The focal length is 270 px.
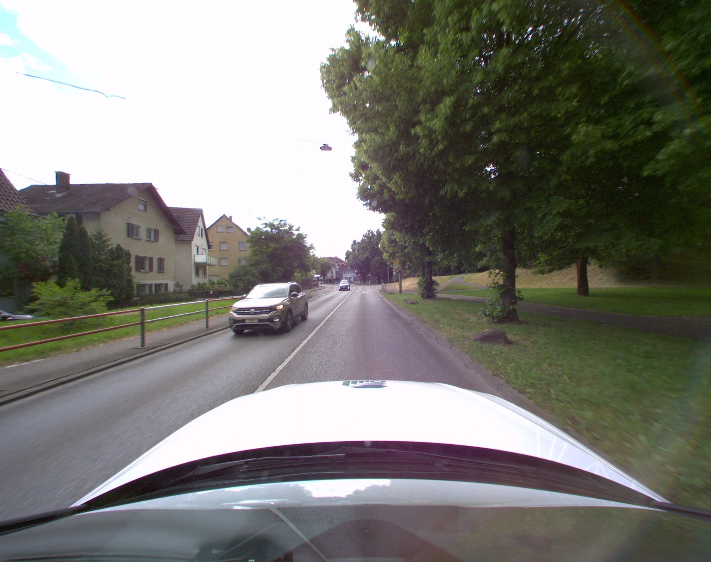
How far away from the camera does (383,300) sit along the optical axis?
20015 mm

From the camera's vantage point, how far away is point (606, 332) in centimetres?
647

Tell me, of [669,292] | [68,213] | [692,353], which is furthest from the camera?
[68,213]

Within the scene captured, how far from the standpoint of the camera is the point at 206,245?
3852 centimetres

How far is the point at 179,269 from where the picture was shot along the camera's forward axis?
30563 mm

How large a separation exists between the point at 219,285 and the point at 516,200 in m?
36.7

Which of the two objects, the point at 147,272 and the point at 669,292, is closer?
the point at 669,292

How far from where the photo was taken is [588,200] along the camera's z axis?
888 cm

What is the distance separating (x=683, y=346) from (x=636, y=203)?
2877 mm

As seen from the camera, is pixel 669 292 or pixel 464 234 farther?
pixel 669 292

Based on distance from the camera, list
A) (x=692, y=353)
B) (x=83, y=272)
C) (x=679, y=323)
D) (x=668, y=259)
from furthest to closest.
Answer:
(x=668, y=259) > (x=83, y=272) > (x=679, y=323) > (x=692, y=353)

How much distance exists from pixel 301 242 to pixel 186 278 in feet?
49.9

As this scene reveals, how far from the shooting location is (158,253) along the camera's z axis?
81.1 feet

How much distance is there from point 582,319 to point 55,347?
13.9 meters

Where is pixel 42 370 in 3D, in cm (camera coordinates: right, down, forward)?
(-554, 156, 463)

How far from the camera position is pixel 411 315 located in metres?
10.2

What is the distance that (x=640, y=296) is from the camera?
1589cm

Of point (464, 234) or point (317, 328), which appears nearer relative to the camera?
point (317, 328)

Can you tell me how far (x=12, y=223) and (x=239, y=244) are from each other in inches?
1178

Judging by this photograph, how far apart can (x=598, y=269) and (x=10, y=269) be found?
46546 millimetres

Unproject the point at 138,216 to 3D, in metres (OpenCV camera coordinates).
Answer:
(-18.89, -5.25, 22.60)

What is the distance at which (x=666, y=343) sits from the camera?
5.27 m

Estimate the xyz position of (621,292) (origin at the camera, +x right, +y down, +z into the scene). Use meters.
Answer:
(18.75, 0.91, 19.07)
